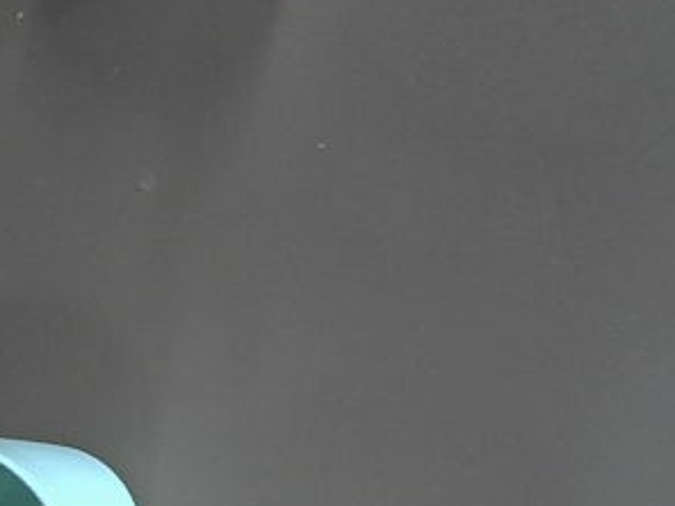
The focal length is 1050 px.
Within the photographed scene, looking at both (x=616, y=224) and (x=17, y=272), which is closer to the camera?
(x=616, y=224)

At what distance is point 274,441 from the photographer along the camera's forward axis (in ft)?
1.04

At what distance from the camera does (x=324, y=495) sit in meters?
0.31

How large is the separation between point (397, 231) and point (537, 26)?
0.235ft

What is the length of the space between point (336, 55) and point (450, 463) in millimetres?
127

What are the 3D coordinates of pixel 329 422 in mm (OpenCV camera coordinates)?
(-2, 51, 315)

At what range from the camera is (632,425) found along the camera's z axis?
0.30 m

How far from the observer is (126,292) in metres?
0.33

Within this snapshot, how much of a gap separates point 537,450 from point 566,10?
128mm

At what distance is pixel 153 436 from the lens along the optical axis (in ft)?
1.05

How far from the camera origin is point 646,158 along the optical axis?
1.022ft

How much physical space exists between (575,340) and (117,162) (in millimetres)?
149

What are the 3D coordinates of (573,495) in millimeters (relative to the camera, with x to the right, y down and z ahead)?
(68, 70, 304)

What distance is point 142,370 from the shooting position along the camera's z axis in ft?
1.06

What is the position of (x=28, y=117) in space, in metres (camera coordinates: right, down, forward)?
(-0.098, -0.043, 0.336)

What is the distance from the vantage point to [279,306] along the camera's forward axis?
12.60 inches

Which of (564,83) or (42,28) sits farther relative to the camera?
(42,28)

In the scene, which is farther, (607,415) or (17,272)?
(17,272)

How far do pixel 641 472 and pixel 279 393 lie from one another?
4.25 inches

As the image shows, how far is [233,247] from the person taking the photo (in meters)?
0.32

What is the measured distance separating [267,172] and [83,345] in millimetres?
79
